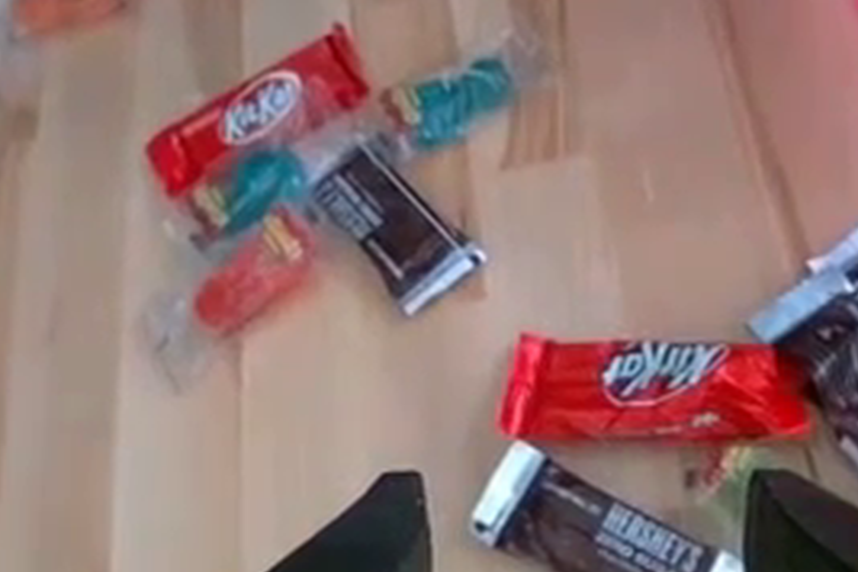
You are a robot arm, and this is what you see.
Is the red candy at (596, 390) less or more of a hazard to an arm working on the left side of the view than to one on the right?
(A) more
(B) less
B
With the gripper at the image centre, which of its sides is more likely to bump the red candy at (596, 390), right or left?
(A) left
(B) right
B
